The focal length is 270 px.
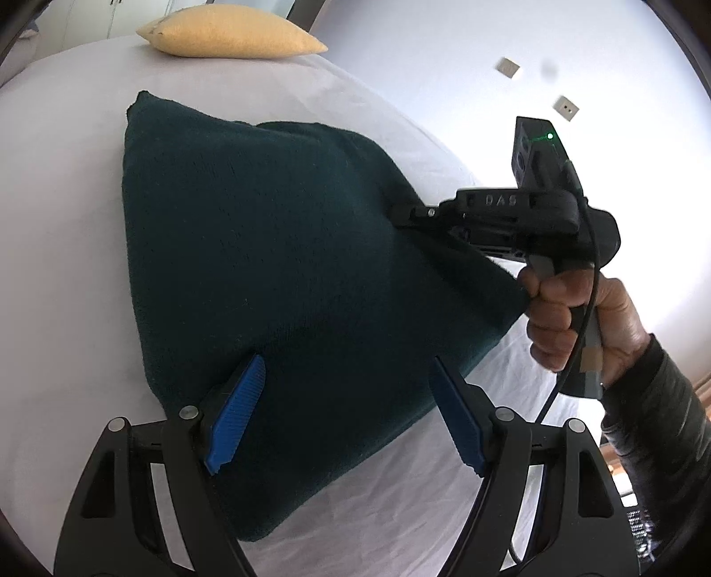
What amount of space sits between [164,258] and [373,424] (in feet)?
0.411

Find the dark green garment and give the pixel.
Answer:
(276,266)

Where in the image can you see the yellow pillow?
[226,33]

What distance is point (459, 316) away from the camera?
165mm

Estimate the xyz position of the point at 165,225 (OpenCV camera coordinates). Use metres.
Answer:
(-0.087, -0.030, 0.107)

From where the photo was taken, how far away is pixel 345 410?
120 mm

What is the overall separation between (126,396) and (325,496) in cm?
11.5

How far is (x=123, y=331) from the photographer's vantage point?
0.113m

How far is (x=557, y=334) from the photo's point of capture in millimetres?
139

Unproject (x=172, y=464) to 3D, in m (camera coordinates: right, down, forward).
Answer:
(-0.043, 0.044, 0.047)

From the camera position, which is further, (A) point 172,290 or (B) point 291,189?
(B) point 291,189

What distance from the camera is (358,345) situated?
13.6 cm

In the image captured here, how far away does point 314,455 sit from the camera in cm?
10.6

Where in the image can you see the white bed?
[58,275]

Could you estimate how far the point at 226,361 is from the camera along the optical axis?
10.6cm

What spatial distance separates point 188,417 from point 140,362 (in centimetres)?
7.7

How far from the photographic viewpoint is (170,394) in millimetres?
95

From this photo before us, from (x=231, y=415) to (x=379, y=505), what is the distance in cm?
10.5
